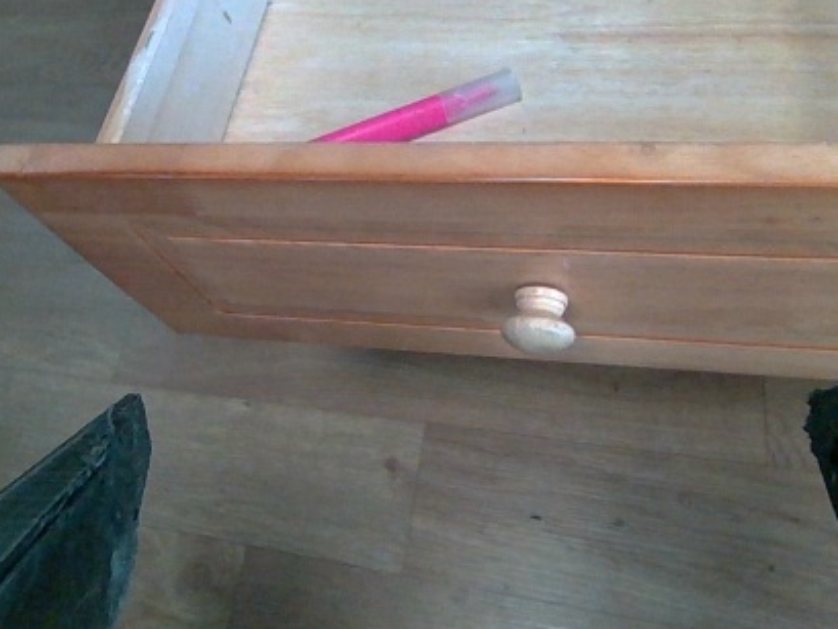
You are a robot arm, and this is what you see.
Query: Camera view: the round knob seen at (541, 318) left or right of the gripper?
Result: The round knob seen at (541, 318)? right.
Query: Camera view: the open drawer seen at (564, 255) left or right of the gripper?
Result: The open drawer seen at (564, 255)? right.
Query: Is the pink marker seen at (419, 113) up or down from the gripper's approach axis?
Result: For pointing at the pink marker seen at (419, 113), the required vertical shift in the end effector's frame is down.
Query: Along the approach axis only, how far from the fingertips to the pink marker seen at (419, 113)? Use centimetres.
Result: 27.1 cm more.
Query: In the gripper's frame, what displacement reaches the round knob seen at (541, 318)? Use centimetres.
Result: Measured from the fingertips in the gripper's frame, the round knob seen at (541, 318) lies 3.9 cm to the right, 9.2 cm down and 14.7 cm forward.
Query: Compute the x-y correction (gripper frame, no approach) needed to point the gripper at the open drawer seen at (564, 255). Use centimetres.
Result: Shift 4.3 cm to the right and 6.5 cm down.
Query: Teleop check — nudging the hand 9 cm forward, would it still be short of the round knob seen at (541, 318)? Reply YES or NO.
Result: YES
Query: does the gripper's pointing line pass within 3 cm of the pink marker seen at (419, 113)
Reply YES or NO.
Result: NO
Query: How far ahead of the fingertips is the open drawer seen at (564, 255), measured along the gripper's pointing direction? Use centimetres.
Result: I'd say 14.4 cm.
